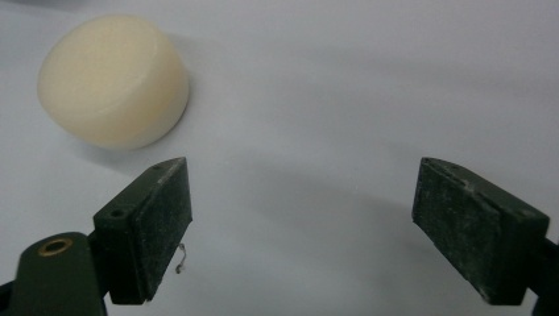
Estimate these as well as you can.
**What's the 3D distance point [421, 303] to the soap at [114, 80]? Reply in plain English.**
I get 15.3 centimetres.

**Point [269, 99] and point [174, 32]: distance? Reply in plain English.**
Best guess: 8.2 centimetres.

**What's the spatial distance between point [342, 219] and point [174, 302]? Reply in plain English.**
7.7 centimetres

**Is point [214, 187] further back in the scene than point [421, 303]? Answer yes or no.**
yes

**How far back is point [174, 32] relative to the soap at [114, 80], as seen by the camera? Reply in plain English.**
About 5.2 centimetres.

